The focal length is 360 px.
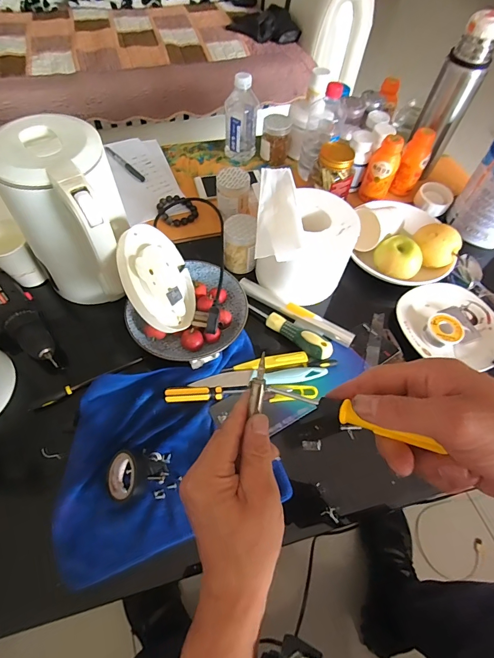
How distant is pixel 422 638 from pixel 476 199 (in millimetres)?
775

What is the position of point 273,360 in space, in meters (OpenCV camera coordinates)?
(0.039, 0.045, 0.524)

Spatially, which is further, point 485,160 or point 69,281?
point 485,160

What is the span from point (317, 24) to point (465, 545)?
148.3 cm

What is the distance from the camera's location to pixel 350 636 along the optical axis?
740 millimetres

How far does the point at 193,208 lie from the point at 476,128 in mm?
1772

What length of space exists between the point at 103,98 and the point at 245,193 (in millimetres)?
752

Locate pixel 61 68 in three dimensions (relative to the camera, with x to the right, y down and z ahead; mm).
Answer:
(-534, -752, 1036)

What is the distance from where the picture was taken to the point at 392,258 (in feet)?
1.911

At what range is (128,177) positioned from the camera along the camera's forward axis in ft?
2.290

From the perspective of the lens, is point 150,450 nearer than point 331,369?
Yes

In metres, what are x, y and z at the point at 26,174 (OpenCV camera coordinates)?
(-0.237, -0.166, 0.386)

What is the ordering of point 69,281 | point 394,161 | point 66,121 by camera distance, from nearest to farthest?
point 66,121, point 69,281, point 394,161

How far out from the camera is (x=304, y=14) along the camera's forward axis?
112.4 cm

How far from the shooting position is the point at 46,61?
3.410 ft

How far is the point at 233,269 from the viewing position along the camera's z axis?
1.996ft

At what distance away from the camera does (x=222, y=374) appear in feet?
1.654

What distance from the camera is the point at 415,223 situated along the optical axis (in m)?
0.651

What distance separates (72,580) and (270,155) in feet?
2.504

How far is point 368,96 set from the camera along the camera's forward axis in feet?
2.376

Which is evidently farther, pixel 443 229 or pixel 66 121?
pixel 443 229

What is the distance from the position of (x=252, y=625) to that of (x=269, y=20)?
4.872 ft

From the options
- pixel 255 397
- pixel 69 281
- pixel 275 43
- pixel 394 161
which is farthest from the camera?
pixel 275 43
